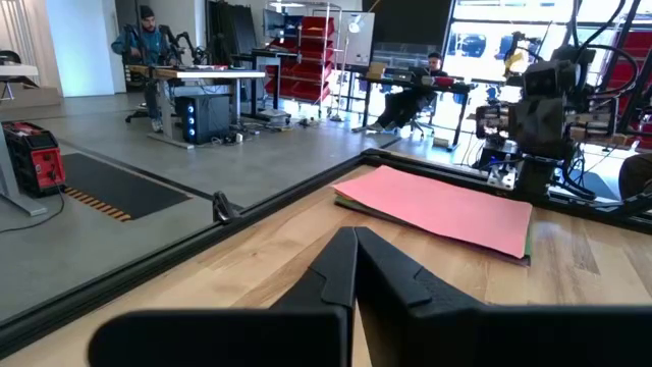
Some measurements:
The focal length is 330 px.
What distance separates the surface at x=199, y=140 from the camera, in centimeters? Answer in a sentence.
The depth of the surface at x=199, y=140 is 397.5 centimeters.
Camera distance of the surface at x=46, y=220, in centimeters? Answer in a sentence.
The surface at x=46, y=220 sits 208.0 centimeters from the camera.
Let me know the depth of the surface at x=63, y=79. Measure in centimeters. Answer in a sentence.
Relative to the camera, the surface at x=63, y=79 sits at a depth of 510.3 centimeters.
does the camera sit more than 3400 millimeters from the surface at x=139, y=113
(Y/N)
Y.
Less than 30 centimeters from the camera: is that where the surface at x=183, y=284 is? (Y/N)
N.
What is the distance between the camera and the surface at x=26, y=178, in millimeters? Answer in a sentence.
The camera is separated from the surface at x=26, y=178 by 2350 millimeters.
